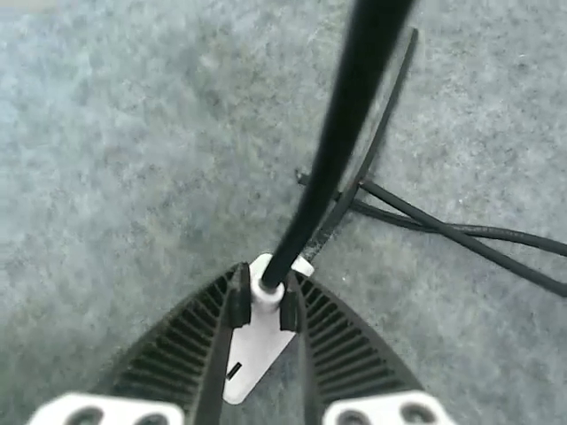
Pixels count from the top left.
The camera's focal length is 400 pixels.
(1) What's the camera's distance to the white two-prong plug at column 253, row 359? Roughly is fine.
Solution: 0.14 metres
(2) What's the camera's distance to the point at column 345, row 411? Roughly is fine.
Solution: 0.07 metres
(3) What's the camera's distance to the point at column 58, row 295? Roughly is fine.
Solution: 0.16 metres
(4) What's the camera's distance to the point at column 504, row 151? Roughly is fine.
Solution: 0.18 metres
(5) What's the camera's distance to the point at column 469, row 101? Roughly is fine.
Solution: 0.19 metres
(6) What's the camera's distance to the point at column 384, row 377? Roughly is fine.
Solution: 0.08 metres
